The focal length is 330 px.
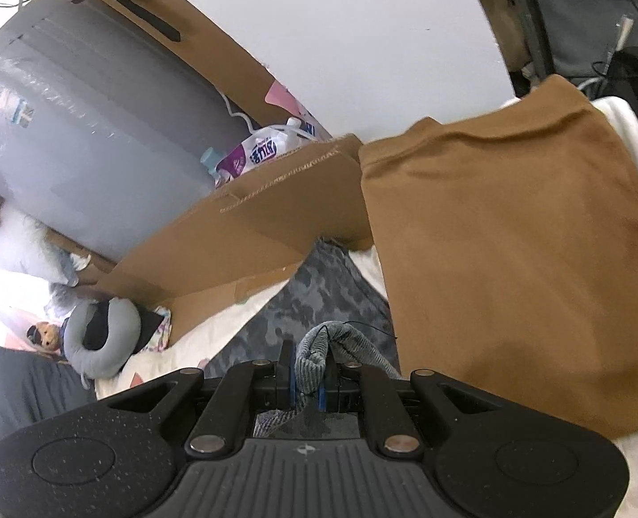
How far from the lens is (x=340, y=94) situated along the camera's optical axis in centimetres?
41.3

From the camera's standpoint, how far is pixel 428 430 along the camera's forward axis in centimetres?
6.9

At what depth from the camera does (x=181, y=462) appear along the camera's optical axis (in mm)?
50

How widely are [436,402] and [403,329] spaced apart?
0.21m

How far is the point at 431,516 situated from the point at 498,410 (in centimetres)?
3.4

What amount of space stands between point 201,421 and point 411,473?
1.72 inches

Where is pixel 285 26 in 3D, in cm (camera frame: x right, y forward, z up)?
(-3.9, 33.4, 28.8)

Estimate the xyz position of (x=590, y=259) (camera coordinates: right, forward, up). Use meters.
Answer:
(0.204, 0.185, 0.002)

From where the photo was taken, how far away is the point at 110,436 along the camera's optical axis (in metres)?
0.05

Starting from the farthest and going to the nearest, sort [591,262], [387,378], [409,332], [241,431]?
1. [409,332]
2. [591,262]
3. [387,378]
4. [241,431]

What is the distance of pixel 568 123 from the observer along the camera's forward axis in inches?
8.62

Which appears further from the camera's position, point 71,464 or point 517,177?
point 517,177

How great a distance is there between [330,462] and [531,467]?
0.04 metres

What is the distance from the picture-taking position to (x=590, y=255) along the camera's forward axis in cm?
18.6

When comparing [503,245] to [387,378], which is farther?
[503,245]

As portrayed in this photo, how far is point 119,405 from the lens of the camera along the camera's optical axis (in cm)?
6.3

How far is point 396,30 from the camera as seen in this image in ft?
1.07

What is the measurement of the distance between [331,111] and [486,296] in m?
0.33

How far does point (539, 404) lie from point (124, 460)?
26.8cm

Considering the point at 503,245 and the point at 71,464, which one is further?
the point at 503,245

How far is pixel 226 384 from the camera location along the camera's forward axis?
78 mm

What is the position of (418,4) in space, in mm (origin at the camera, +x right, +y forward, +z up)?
(118, 286, 297)

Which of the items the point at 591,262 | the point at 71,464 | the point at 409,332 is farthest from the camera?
the point at 409,332
